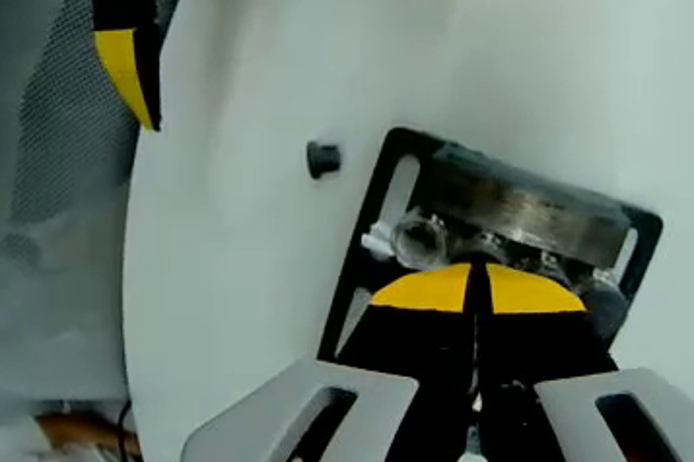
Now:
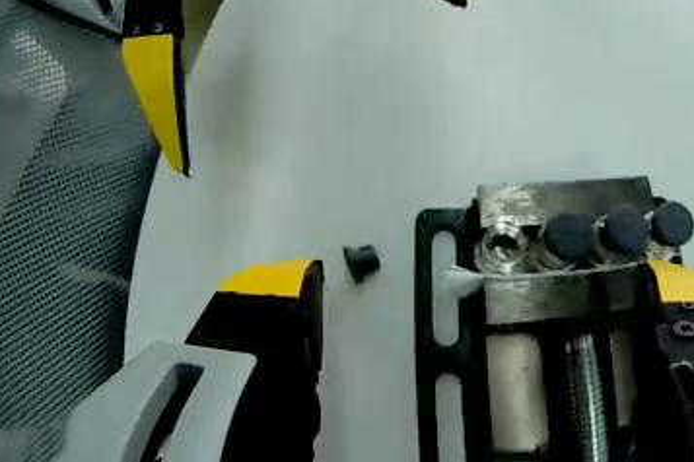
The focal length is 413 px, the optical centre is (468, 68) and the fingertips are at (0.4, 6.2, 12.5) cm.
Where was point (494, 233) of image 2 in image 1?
[420, 221]
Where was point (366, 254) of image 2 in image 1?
[328, 156]
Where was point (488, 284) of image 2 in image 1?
[396, 262]
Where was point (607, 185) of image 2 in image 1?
[580, 212]
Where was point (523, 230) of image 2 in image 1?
[449, 230]
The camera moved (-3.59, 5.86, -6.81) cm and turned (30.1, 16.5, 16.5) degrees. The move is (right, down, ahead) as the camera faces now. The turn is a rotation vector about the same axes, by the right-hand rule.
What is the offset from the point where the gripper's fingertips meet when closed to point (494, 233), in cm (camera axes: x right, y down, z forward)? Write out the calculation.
Match in image 1: (420, 221)
Lens distortion: small
Without the rotation = (420, 221) rotated by (-30.1, -16.5, -16.5) degrees = (352, 637)
Shift in y = 637 - 233 = 404 px
Pixels from centre = 637 - 68 = 569 px
Depth = (focal length * move down - pixels from centre * move ahead) / shift = (413 * 5.86 - 569 * (-6.81)) / 404 = (2420.18 - (-3874.89)) / 404 = 6295.07 / 404 = 15.6 cm
Right of the camera ~ 1.0 cm
Down from the camera ~ 6.6 cm
From the fingertips = (right, down, depth) - fingertips = (1.0, 6.6, 15.6) - (0.4, 6.2, 12.5) = (0.6, 0.4, 3.1) cm
Between the fingers? no
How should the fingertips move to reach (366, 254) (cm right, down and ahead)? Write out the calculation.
Match in image 1: (328, 156)
Lens distortion: large, but it has little effect on this depth
Without the rotation = (328, 156) rotated by (-30.1, -16.5, -16.5) degrees = (177, 584)
Shift in y = 584 - 254 = 330 px
Pixels from centre = 584 - 68 = 516 px
Depth = (focal length * move down - pixels from centre * move ahead) / shift = (413 * 5.86 - 516 * (-6.81)) / 330 = (2420.18 - (-3513.96)) / 330 = 5934.14 / 330 = 18.0 cm
Right of the camera ~ -4.9 cm
Down from the camera ~ 8.9 cm
From the fingertips = (right, down, depth) - fingertips = (-4.9, 8.9, 18.0) - (0.4, 6.2, 12.5) = (-5.3, 2.7, 5.5) cm
Between the fingers? no
